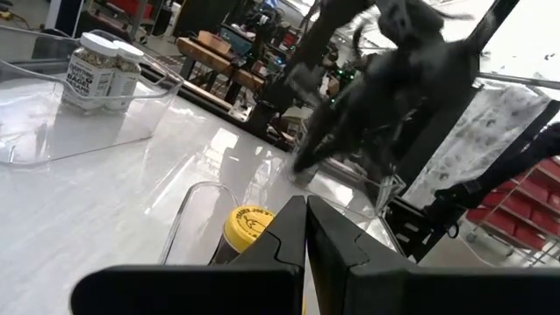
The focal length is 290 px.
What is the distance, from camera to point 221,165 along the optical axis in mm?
523

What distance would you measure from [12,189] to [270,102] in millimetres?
538

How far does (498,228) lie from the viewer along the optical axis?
3.37 meters

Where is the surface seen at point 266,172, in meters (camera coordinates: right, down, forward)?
(-0.028, 0.031, 0.598)

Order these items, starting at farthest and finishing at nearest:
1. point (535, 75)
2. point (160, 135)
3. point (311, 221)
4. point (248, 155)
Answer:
point (535, 75), point (248, 155), point (160, 135), point (311, 221)

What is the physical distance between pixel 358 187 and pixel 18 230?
0.73 meters

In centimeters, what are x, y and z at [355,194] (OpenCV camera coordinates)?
(20.6, 10.0, 76.9)

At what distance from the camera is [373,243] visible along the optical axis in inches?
2.62

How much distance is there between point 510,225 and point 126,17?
5400 mm

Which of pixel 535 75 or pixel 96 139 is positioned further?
pixel 535 75

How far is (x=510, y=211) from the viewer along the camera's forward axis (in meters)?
3.30

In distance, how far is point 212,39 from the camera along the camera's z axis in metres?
1.97

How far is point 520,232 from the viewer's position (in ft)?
10.78

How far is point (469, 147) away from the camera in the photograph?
2.62 meters

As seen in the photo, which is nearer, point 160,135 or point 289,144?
point 160,135

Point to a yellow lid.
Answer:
(247, 225)

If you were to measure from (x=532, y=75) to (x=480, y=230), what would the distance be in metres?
1.90

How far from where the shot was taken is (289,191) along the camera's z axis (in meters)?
0.57
